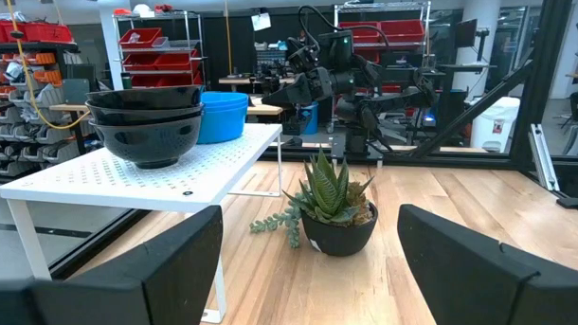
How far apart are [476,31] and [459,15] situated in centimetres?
74.2

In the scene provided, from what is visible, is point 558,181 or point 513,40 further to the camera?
point 513,40

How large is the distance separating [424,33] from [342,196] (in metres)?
3.82

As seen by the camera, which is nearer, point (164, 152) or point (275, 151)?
point (164, 152)

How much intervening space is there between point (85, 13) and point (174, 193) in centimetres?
562.1

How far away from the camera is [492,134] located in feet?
11.65

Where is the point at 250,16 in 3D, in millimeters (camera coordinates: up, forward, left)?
(2123, 4478, 561)

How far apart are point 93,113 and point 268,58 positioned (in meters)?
4.36

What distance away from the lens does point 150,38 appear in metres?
4.26

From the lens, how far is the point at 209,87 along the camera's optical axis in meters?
4.76

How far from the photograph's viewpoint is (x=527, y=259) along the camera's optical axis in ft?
0.22

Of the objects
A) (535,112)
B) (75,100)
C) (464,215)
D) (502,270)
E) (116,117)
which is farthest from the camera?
(75,100)

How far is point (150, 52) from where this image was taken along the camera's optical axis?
425.4 centimetres

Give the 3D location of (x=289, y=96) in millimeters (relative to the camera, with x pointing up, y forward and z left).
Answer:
(131, 610, -1)

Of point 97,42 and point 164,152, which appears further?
point 97,42

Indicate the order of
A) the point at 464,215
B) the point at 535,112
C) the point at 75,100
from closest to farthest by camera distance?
1. the point at 464,215
2. the point at 535,112
3. the point at 75,100

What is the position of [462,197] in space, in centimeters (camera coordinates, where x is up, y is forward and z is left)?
(-6.7, 58.7, -33.4)

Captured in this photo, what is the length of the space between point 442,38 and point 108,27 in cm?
476.5

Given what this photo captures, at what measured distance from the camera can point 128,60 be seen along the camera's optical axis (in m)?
4.29

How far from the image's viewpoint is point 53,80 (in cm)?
242.1

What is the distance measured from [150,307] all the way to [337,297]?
32.0 centimetres

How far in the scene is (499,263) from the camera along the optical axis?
2.55 inches

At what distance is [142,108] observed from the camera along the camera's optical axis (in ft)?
0.94
